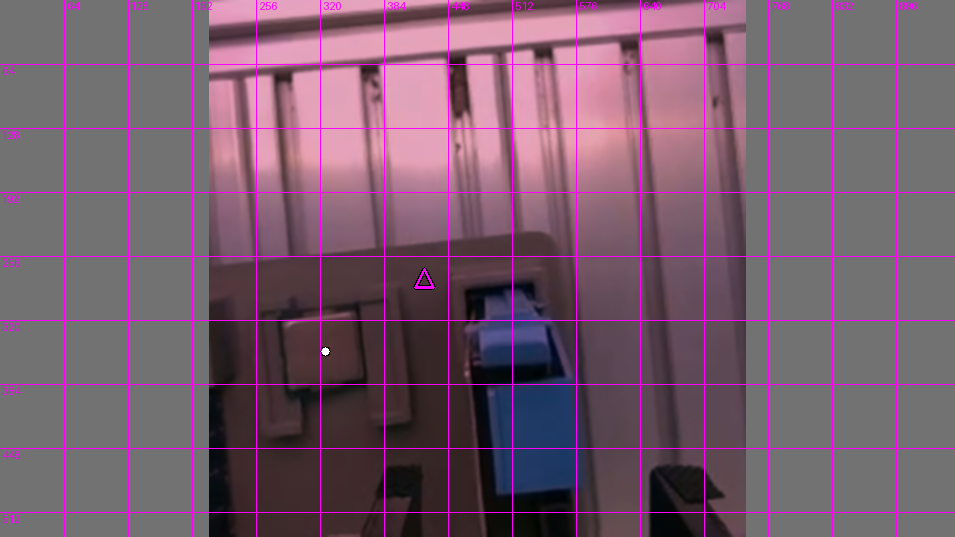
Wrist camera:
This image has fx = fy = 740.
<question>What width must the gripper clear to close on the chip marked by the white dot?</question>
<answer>The chip marked by the white dot: about 3 centimetres.</answer>
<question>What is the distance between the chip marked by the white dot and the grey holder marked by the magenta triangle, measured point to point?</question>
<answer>It comes to 5 centimetres.</answer>
